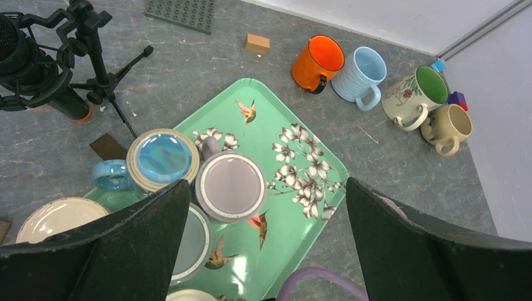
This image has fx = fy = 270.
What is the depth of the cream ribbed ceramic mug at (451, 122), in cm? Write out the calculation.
Physical span ~ 11.2 cm
Edges: (431, 143), (464, 110)
Apparent span = sqrt((464 - 431)**2 + (143 - 110)**2) = 47 px
Distance = focal length * physical span / apparent span = 270 * 11.2 / 47 = 64.3 cm
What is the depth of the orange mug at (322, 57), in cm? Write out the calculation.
Physical span ~ 11.5 cm
Edges: (302, 87), (334, 41)
Apparent span = sqrt((334 - 302)**2 + (87 - 41)**2) = 56 px
Distance = focal length * physical span / apparent span = 270 * 11.5 / 56 = 55.4 cm
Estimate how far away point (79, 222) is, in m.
0.252
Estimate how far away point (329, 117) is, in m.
0.608
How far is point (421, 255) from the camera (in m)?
0.075
